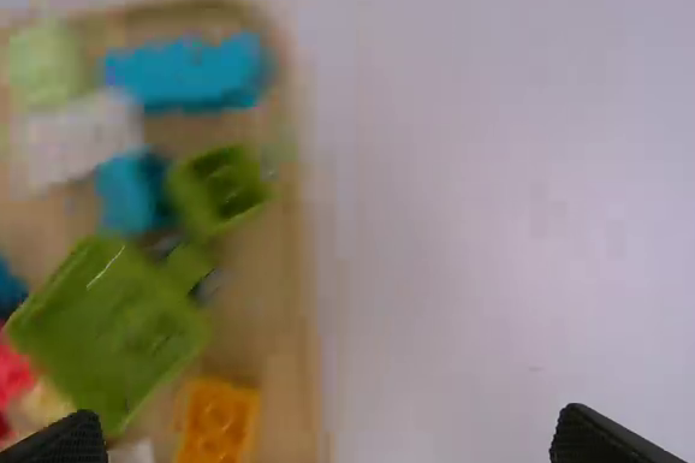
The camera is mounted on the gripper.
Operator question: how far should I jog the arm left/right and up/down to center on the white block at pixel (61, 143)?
left: 12.4 cm; up: 2.7 cm
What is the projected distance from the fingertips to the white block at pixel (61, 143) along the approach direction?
14.9 cm
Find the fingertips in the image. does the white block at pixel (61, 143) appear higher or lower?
higher
